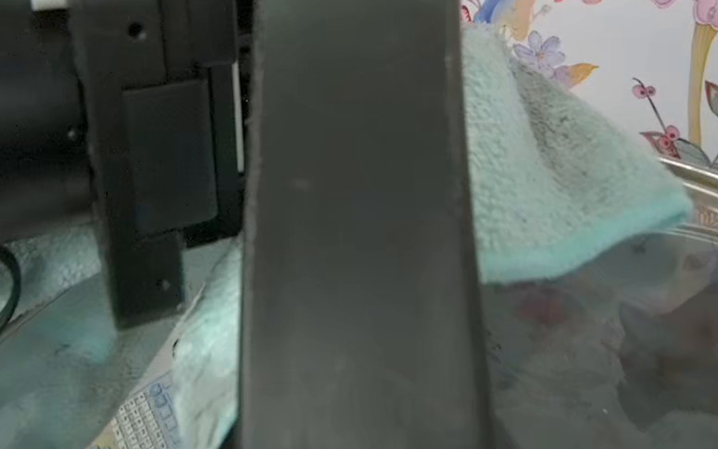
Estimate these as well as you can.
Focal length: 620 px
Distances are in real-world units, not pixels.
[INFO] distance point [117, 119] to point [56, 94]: 0.02 m
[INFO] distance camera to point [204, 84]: 0.12 m
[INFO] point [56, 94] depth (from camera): 0.12 m
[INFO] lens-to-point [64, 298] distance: 0.17 m
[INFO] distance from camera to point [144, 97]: 0.11 m
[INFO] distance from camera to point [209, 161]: 0.12 m
